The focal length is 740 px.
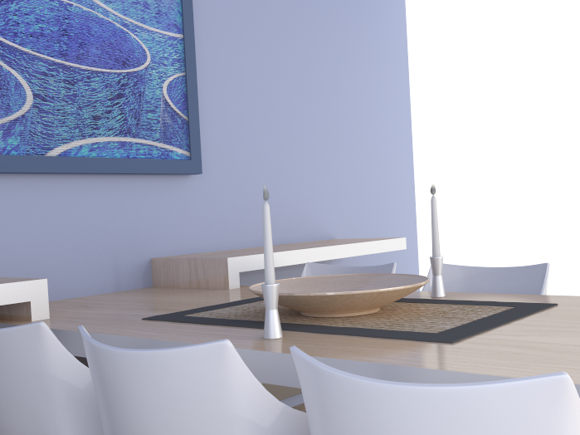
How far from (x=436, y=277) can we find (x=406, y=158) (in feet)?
8.40

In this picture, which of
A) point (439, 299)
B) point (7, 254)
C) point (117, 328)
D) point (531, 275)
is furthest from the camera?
point (7, 254)

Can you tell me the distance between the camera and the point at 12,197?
2673mm

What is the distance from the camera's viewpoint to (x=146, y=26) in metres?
3.08

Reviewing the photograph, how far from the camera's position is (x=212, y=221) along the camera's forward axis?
3.41 meters

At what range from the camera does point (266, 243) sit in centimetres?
166

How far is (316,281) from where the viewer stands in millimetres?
2232

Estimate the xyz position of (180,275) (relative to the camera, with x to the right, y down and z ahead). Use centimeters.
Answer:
(-45, 24, 301)

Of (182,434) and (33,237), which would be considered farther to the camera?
(33,237)

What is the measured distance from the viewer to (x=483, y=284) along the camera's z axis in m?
2.57

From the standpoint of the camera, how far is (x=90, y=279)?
9.53 ft

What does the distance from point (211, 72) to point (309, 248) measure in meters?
0.95

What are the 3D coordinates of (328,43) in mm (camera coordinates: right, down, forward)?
(219, -976, 4139)

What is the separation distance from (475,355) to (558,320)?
0.43 meters

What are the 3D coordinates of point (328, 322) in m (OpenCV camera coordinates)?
(0.10, 0.26, 1.84)

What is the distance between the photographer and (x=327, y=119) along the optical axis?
4.10m

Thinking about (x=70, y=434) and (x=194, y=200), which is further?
(x=194, y=200)

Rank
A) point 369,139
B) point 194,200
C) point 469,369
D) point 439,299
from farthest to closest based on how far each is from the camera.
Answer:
point 369,139 → point 194,200 → point 439,299 → point 469,369

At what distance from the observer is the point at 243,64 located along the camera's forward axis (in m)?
3.61

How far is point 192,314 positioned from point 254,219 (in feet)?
4.93

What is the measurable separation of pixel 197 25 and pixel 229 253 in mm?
1072

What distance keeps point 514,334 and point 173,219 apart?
6.46ft

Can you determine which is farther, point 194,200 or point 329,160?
point 329,160
